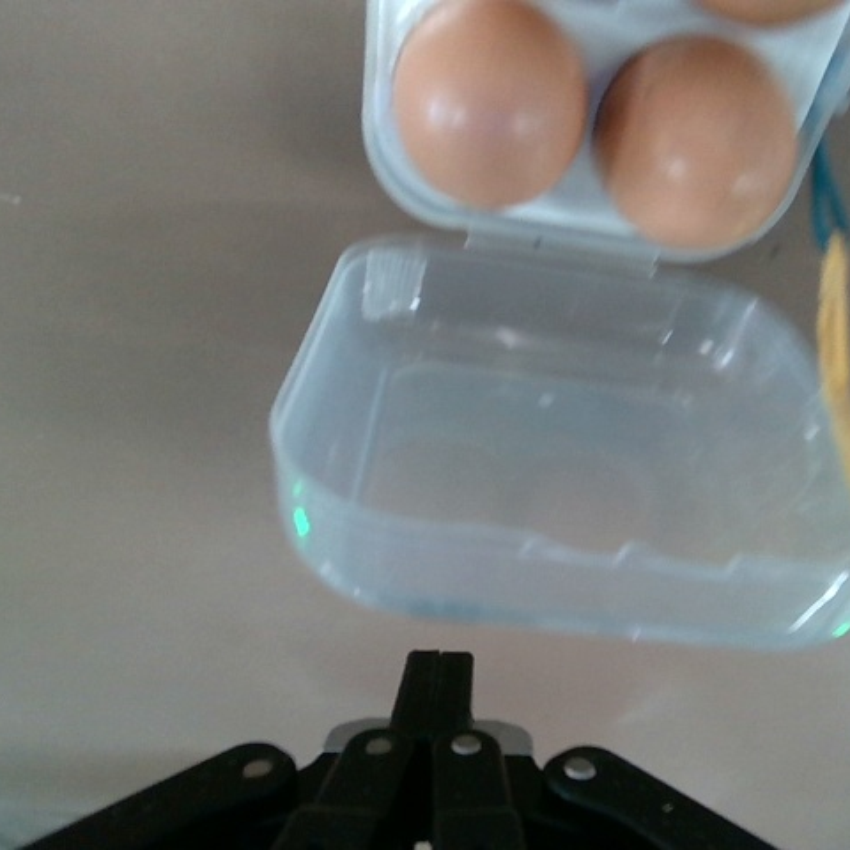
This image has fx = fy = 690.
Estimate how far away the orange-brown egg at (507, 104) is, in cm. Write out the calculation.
Actual span ≈ 4.1 cm
Endpoints: (394, 104), (587, 104)
Apparent span = 587 − 394 = 193 px
Distance from the camera = focal length × actual span ÷ apparent span = 690 × 4.1 ÷ 193 = 14.7 cm
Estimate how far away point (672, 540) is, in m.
0.282
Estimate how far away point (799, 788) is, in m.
0.451
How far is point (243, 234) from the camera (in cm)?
20.2
